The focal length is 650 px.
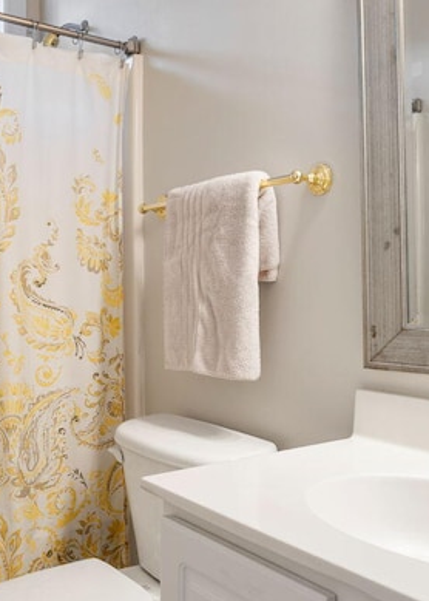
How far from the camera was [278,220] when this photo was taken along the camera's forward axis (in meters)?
1.45

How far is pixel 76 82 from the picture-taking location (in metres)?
1.85

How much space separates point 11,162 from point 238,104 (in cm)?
62

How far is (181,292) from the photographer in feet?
4.98

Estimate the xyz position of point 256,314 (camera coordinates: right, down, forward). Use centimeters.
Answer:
(9, 3, 137)

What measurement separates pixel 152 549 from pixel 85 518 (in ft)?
1.26

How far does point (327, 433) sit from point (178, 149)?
0.87 metres

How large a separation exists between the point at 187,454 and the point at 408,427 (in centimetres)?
47

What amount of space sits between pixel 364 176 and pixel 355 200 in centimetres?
6

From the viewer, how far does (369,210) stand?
48.7 inches

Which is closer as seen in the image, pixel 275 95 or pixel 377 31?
pixel 377 31

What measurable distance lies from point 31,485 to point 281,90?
119 centimetres

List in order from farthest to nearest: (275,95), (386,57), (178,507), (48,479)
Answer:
(48,479), (275,95), (386,57), (178,507)

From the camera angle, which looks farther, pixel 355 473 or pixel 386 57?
pixel 386 57

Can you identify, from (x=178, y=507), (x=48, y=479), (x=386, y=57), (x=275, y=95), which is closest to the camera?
(x=178, y=507)

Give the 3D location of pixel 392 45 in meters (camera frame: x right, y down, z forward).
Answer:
(0.31, -0.45, 1.20)

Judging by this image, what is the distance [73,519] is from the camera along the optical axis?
182cm

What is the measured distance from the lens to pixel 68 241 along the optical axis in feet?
5.97

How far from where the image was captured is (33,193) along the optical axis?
1759 millimetres

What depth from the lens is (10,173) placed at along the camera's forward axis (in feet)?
5.63

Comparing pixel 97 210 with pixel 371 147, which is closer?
pixel 371 147

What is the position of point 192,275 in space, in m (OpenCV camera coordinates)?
(-0.05, -0.05, 1.49)

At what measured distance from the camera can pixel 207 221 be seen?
147 centimetres
